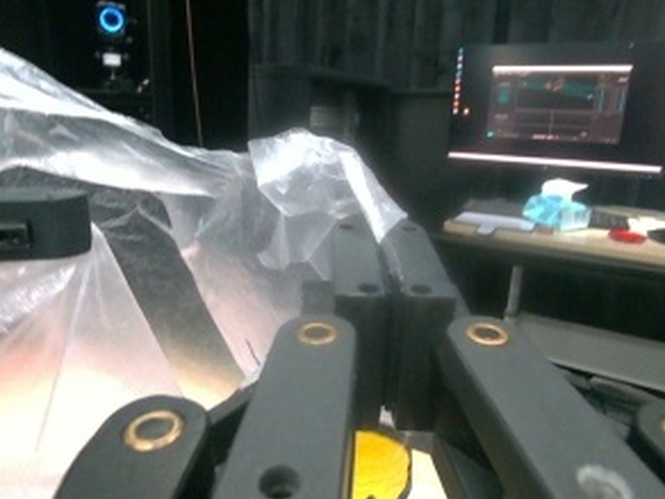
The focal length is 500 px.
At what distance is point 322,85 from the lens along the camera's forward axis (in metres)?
1.648

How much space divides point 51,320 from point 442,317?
0.595 ft

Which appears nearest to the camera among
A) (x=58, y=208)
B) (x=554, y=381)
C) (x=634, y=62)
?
(x=554, y=381)

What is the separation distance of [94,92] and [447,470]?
142.0cm

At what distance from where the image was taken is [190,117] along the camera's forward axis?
4.921 feet

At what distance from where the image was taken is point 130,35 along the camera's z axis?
135.7 centimetres

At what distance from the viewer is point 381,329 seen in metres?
0.082

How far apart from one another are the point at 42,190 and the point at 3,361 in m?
0.077

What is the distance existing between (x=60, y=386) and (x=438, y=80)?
1.908m

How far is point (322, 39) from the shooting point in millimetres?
2118

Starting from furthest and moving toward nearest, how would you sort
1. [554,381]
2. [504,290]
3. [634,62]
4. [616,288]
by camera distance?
1. [504,290]
2. [616,288]
3. [634,62]
4. [554,381]

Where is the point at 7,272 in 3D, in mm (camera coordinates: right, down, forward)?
(-129, 9, 196)

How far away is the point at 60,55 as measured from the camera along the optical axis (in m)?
1.296

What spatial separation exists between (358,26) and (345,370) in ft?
7.124

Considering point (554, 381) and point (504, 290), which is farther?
point (504, 290)

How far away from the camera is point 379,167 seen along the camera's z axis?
6.732 ft

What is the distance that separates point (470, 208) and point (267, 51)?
137.9 centimetres

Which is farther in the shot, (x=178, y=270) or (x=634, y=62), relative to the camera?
(x=634, y=62)

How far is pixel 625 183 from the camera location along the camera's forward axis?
5.067ft

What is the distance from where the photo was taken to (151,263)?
19.4 cm

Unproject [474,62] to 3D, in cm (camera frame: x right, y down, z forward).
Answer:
(42.7, -56.1, 147.1)

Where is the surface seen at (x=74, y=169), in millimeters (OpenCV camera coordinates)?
(-104, -32, 197)

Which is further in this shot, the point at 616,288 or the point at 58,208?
the point at 616,288
